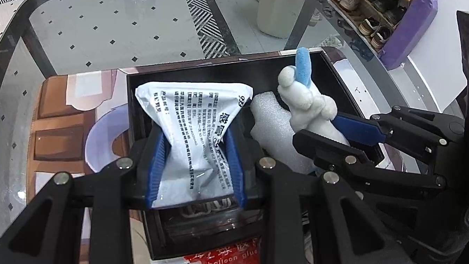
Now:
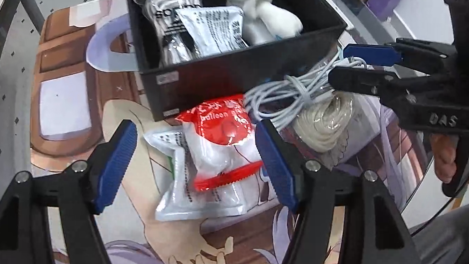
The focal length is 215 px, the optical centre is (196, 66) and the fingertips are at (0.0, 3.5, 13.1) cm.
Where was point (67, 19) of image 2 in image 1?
[64, 93]
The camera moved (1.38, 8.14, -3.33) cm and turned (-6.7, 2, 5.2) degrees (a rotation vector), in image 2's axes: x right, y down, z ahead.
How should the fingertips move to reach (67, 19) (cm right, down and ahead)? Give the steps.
Match in image 1: (64, 93)
Lens distortion: too large to triangulate
Estimated depth ≈ 24.0 cm
Right of the camera ≈ -16.8 cm
Down from the camera ≈ -6.2 cm
From the fingertips = (right, down, depth) − fingertips = (-16.8, -6.2, 24.0) − (0.0, 3.5, 13.1) = (-16.8, -9.7, 10.9) cm
If I closed now, would that point be between the fingertips? no
